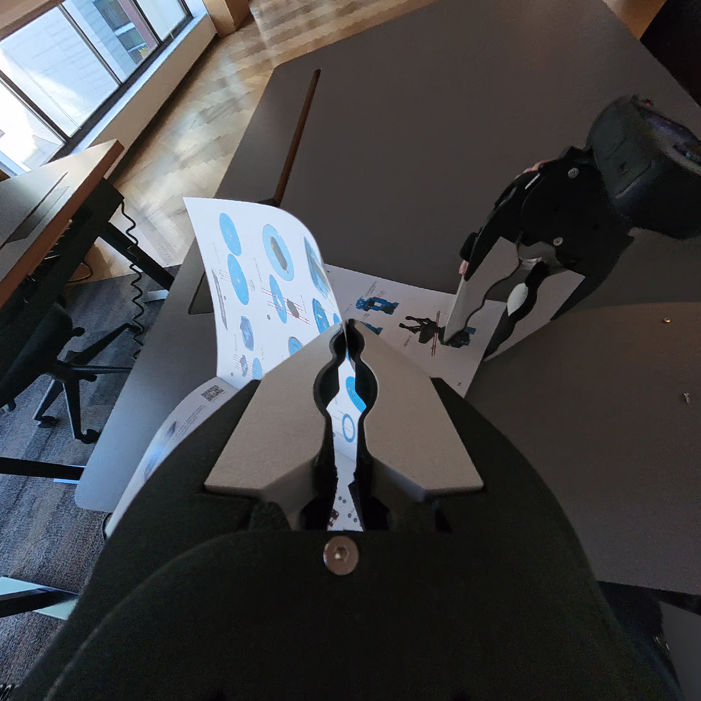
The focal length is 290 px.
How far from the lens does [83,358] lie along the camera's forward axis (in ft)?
4.936

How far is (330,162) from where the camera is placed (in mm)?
548

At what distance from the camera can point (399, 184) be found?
1.500 feet

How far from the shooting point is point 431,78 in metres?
0.582

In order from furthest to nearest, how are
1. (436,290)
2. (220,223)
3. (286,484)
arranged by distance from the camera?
(436,290)
(220,223)
(286,484)

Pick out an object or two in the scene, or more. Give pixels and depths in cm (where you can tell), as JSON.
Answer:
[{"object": "coiled cable", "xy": [137, 280]}, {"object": "wood-edged desk", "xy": [49, 212], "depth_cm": 93.1}]

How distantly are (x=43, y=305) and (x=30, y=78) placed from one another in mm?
3619

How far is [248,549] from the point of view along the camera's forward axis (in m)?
0.051

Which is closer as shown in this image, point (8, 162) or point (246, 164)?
point (246, 164)

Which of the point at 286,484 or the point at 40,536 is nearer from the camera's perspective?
the point at 286,484

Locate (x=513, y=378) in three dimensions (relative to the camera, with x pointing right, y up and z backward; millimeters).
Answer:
(152, -26, -275)

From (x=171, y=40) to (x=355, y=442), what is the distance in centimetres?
658.9

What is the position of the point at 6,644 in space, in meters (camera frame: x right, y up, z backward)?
(-1.276, -1.089, -1.091)

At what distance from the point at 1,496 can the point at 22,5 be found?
400.9 cm

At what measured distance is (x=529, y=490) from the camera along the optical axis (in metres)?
0.064

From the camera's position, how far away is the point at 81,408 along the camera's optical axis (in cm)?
156.1

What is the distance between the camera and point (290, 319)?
184 millimetres

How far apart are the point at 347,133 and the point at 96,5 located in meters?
5.255
